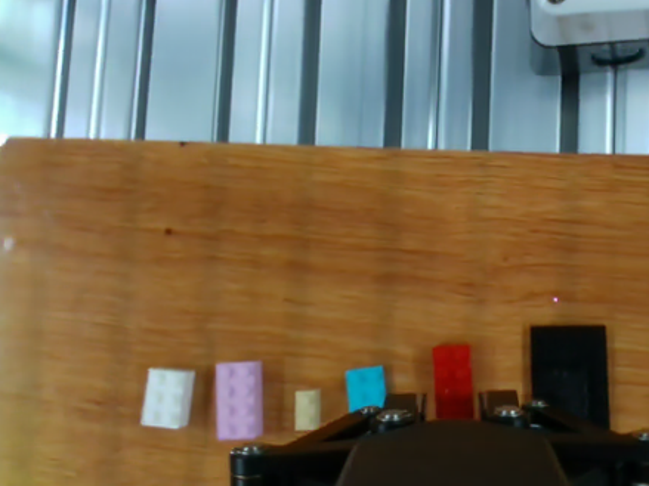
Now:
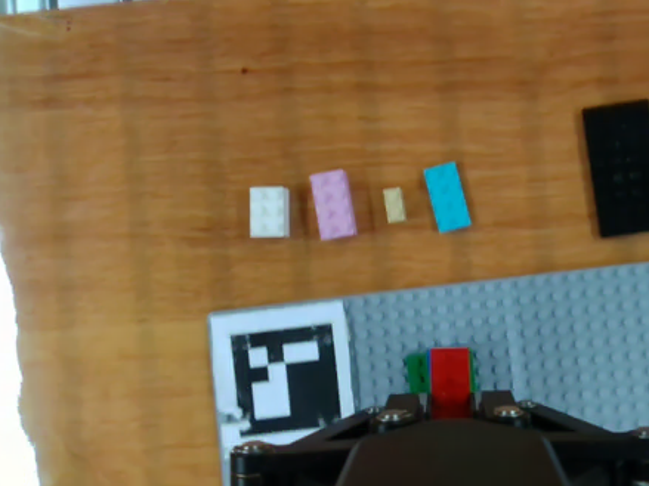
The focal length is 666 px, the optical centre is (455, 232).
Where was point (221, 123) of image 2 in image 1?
[134, 285]
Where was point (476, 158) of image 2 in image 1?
[407, 364]
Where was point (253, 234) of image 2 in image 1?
[144, 422]
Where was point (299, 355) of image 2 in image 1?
out of view
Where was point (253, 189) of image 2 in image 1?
[152, 371]
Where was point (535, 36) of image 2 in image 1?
[490, 236]
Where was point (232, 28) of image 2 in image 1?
[163, 183]
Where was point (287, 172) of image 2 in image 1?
[197, 350]
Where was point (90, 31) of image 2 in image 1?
[14, 166]
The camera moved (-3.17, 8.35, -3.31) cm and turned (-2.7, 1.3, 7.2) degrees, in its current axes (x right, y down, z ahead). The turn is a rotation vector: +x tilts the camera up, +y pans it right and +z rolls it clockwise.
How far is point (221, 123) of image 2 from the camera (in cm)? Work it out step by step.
Same point in image 1: (134, 285)
Lens distortion: small
Without the rotation = (134, 285) rotated by (2.7, -1.3, -7.2) degrees = (124, 295)
Parallax in y = 295 - 123 = 172 px
Pixels from centre = 295 - 232 = 63 px
Depth = (focal length * move down - pixels from centre * move ahead) / parallax = (666 * 8.35 - 63 * (-3.31)) / 172 = (5561.1 - (-208.53)) / 172 = 5769.63 / 172 = 33.5 cm
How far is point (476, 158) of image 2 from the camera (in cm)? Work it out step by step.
Same point in image 1: (407, 364)
Lens distortion: small
Without the rotation = (407, 364) rotated by (2.7, -1.3, -7.2) degrees = (407, 338)
Parallax in y = 338 - 158 = 180 px
Pixels from centre = 338 - 232 = 106 px
Depth = (focal length * move down - pixels from centre * move ahead) / parallax = (666 * 8.35 - 106 * (-3.31)) / 180 = (5561.1 - (-350.86)) / 180 = 5911.96 / 180 = 32.8 cm
